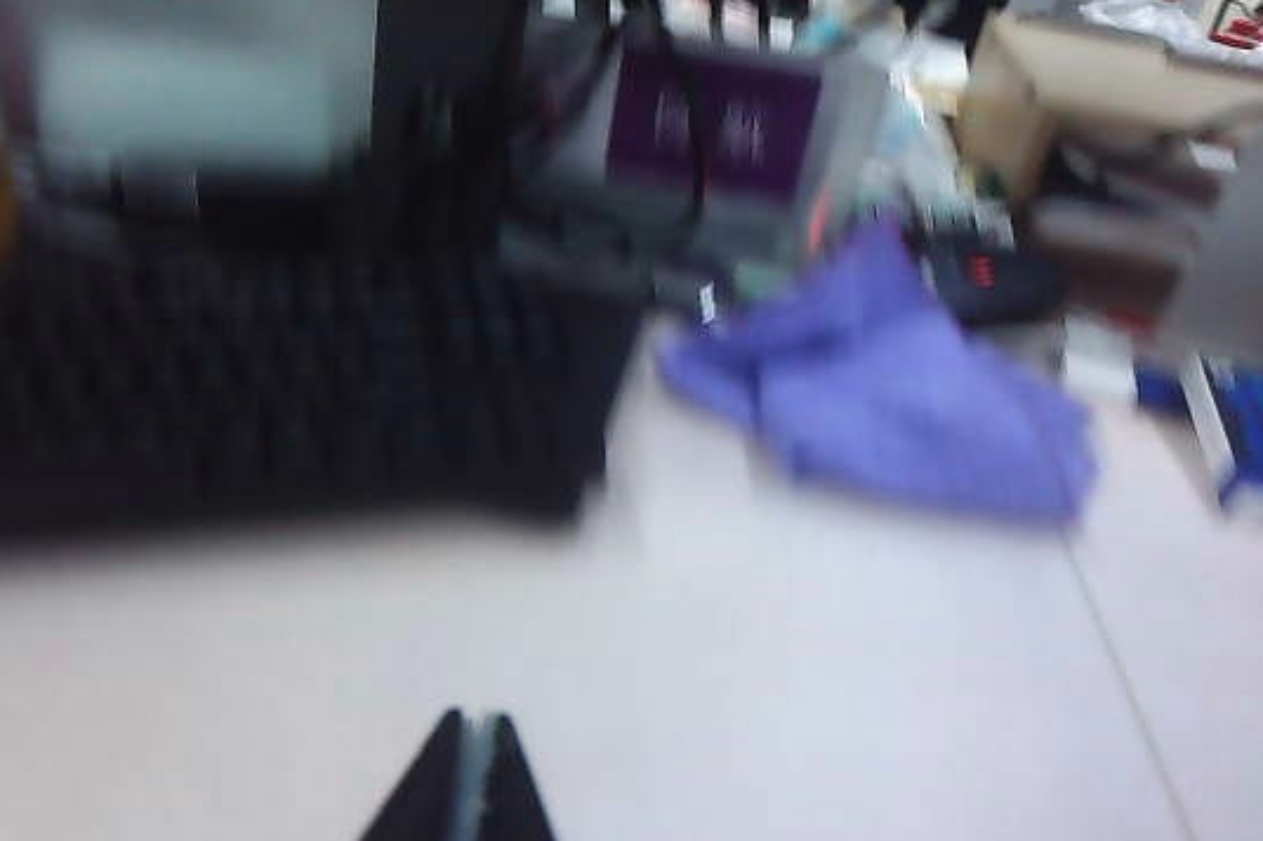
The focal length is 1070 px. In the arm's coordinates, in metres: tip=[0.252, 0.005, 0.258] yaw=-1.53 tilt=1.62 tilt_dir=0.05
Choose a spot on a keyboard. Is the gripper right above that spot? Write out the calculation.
Keyboard: at (187, 396)
Going straight down, the gripper lands: below the image
Offset right in the image ≈ -0.140 m
Offset up in the image ≈ 0.309 m
Image right, in the arm's axes = (cos(yaw), sin(yaw)) = (cos(-1.53), sin(-1.53)) = (0.041, -0.999)
Image up, in the arm's axes = (-sin(yaw), cos(yaw)) = (0.999, 0.041)
Move = offset right × image right + offset up × image up = -0.140 × (0.041, -0.999) + 0.309 × (0.999, 0.041) = (0.303, 0.153) m
New position = tip + move = (0.252, 0.005) + (0.303, 0.153) = (0.555, 0.158) m
Distance to move = √(0.303² + 0.153²) = 0.339 m
Lined up (within 0.02 m)? 0.339 ≥ 0.02, so no
